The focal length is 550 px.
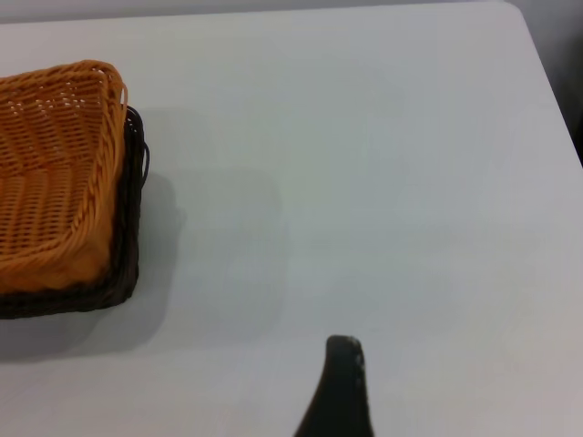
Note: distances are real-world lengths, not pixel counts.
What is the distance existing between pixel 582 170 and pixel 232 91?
0.387 metres

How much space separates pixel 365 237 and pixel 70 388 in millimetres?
296

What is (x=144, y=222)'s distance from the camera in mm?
559

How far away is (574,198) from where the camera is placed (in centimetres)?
55.0

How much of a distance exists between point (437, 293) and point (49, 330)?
0.351 metres

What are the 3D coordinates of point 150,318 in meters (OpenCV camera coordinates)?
(-0.123, 0.086, 0.505)

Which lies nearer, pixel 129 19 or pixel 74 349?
pixel 74 349

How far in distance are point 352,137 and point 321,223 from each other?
0.116m

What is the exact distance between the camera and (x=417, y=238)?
21.03 inches

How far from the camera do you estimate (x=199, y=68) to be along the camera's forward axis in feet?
2.216

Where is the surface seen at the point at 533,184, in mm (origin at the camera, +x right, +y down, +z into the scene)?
(248, -39, 561)

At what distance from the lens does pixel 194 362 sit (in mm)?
480

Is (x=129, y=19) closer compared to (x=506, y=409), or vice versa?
(x=506, y=409)

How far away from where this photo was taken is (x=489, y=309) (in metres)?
0.492

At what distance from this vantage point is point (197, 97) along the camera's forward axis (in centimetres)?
64.9

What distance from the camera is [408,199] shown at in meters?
0.559

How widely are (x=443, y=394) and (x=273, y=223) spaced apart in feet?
0.723

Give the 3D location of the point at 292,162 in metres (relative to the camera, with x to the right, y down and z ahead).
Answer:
(0.007, -0.065, 0.592)

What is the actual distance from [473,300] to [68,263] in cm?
33.9

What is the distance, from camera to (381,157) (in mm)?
589
